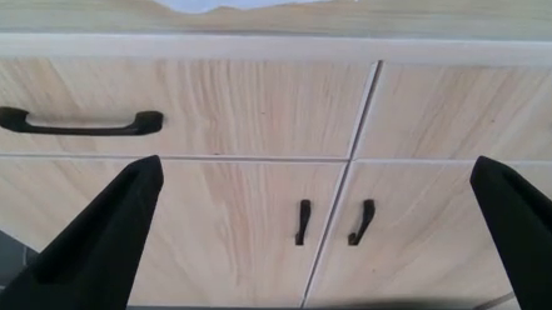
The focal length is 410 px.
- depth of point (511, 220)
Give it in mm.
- 111 millimetres
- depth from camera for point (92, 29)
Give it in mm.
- 274 millimetres
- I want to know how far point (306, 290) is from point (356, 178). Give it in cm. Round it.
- 50 centimetres
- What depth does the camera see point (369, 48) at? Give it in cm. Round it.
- 27 centimetres
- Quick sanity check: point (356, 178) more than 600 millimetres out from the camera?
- no
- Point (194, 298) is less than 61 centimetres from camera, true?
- no
